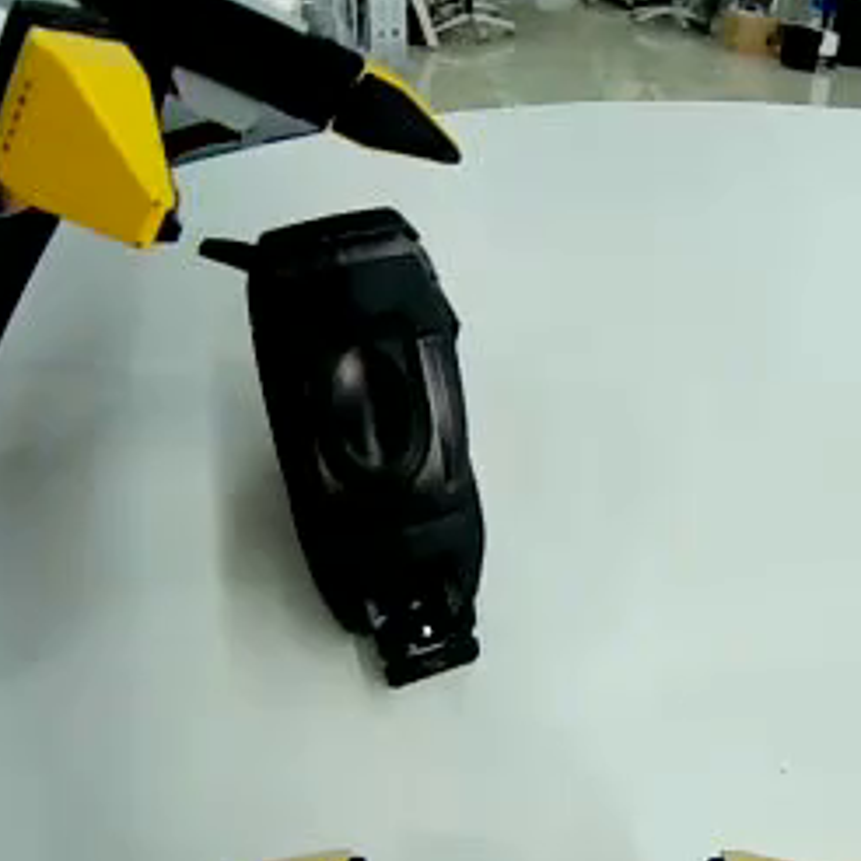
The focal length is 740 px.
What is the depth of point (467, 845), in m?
0.151
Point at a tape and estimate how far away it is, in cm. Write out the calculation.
Location: (376, 442)
Edge pixels: (310, 222), (456, 667)
Apparent size = sqrt((456 - 310)^2 + (667 - 222)^2) = 468 px
Actual size: about 11.4 cm
Depth = focal length * actual size / apparent size = 740 * 11.4 / 468 = 18.0 cm
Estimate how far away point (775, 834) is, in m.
0.149
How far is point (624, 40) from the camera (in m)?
3.432
